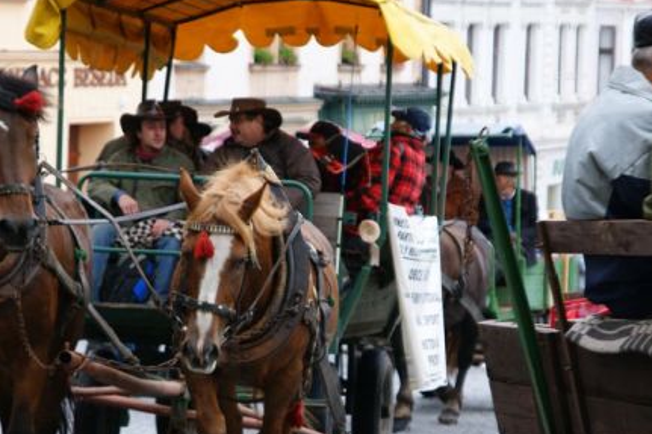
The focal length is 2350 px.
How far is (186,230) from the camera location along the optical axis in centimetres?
983

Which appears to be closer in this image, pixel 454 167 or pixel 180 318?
pixel 180 318

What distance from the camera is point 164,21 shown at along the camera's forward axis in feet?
45.8

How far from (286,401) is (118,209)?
6.53ft

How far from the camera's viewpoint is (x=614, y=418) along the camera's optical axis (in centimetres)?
633

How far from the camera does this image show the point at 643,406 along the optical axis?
614 centimetres

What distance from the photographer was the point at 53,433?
36.7 feet

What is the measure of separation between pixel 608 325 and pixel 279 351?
419cm

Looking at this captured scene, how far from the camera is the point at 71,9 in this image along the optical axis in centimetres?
1293

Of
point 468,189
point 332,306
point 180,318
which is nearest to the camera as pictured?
point 180,318

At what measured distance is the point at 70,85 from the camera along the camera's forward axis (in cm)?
3742

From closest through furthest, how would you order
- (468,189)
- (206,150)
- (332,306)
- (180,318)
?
(180,318), (332,306), (206,150), (468,189)

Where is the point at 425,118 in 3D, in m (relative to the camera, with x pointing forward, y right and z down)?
(15.78, 0.67, -0.66)

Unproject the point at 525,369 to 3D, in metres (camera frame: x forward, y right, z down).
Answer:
(6.92, 0.59, 0.45)

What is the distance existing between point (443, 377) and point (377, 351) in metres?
0.53

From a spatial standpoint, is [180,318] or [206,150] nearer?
[180,318]

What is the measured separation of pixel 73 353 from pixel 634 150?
453cm

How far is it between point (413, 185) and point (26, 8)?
22962mm

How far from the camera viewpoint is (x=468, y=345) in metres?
18.0

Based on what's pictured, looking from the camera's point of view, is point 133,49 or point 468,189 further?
point 468,189

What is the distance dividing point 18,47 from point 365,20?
22941 mm

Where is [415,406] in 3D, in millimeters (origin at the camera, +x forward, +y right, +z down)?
(18672, 710, 1504)

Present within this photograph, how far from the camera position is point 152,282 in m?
11.8
